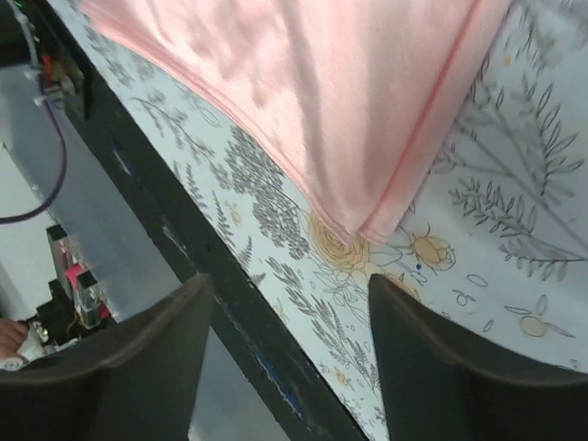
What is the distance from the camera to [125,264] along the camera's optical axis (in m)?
0.56

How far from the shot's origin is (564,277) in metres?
0.14

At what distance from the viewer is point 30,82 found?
20.72 inches

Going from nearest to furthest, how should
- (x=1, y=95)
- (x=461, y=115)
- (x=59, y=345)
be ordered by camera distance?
(x=461, y=115)
(x=1, y=95)
(x=59, y=345)

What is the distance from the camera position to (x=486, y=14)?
0.13 metres

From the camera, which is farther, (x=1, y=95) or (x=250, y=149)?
(x=1, y=95)

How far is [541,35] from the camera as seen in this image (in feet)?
0.40

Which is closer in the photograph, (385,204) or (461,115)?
(461,115)

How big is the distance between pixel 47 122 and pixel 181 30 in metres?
0.41

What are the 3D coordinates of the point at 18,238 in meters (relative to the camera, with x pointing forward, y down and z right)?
(2.138, 0.088, -1.389)

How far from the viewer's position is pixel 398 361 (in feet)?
0.38

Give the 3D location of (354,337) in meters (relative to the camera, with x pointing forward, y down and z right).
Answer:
(0.251, 0.069, 0.036)

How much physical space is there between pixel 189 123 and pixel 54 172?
466 mm

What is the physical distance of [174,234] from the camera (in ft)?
1.27

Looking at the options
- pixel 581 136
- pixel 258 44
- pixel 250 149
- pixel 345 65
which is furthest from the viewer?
pixel 250 149

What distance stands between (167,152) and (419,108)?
22.2cm

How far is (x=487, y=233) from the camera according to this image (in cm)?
16.0

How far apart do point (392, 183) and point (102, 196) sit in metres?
0.42

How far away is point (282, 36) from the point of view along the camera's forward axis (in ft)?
0.61

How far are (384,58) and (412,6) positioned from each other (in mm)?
20

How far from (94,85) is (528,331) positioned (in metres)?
0.38

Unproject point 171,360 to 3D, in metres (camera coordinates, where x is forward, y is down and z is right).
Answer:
(0.106, 0.035, -0.031)
